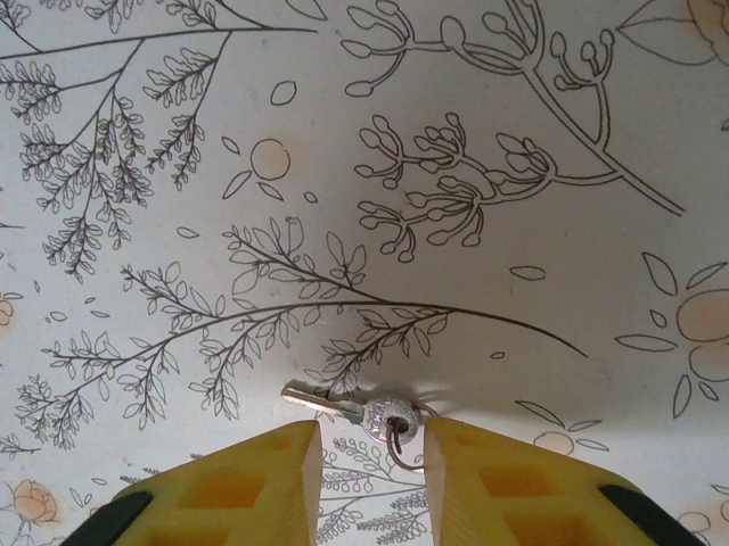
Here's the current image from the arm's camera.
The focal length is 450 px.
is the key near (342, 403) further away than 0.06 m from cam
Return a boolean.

true

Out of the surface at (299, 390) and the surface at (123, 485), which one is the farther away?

The surface at (123, 485) is further.

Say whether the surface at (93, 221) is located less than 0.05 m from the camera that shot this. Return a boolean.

false

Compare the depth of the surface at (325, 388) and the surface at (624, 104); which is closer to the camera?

The surface at (624, 104) sits closer.

